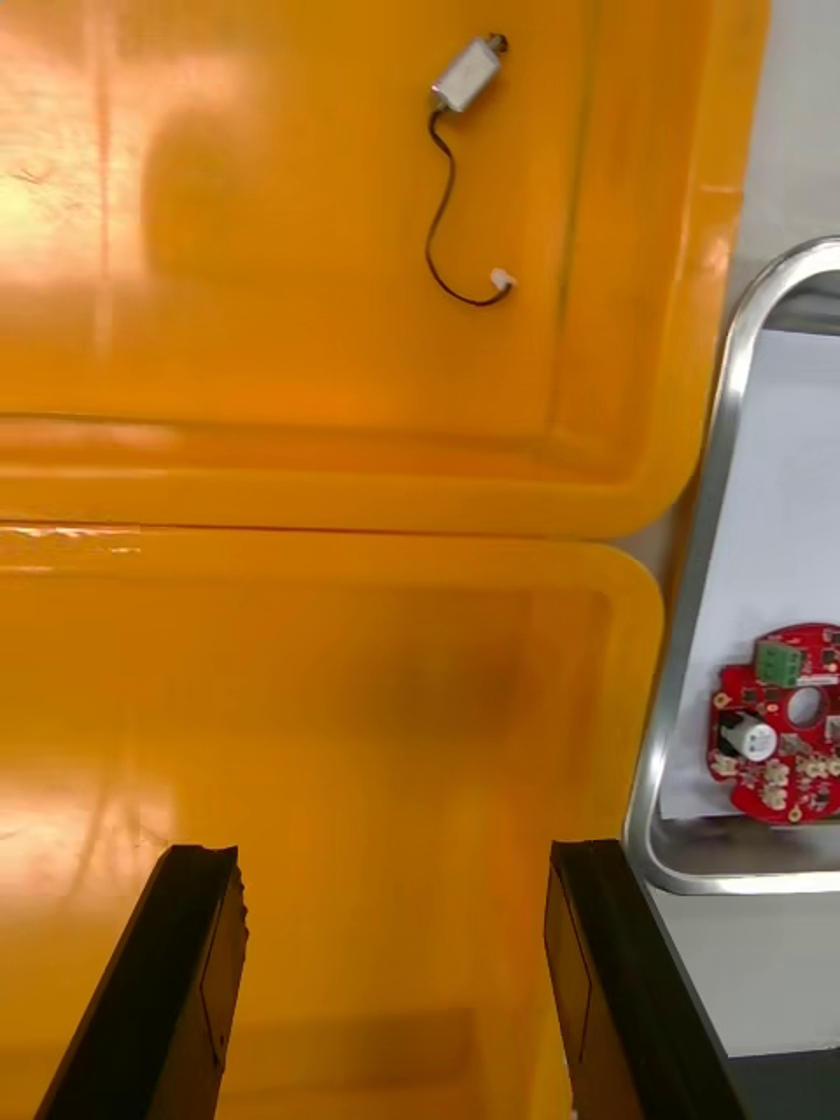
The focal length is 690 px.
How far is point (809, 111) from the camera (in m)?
0.238
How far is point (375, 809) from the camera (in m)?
0.283
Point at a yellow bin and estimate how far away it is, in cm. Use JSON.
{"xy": [392, 772], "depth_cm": 27.9}
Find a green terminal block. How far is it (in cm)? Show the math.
Position in the image: (770, 662)
Edges: (756, 659), (801, 668)
Size in pixels = sqrt((801 - 756)^2 + (668 - 659)^2) = 46 px
True size ≈ 1.9 cm
Depth = focal length * true size / size in pixels = 690 * 1.9 / 46 = 28.5 cm
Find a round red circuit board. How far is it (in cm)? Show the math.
Position in the image: (791, 683)
Edges: (773, 630), (773, 823)
Size in pixels = 823 - 630 = 193 px
True size ≈ 8.7 cm
Depth = focal length * true size / size in pixels = 690 * 8.7 / 193 = 31.1 cm
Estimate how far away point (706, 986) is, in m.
0.346
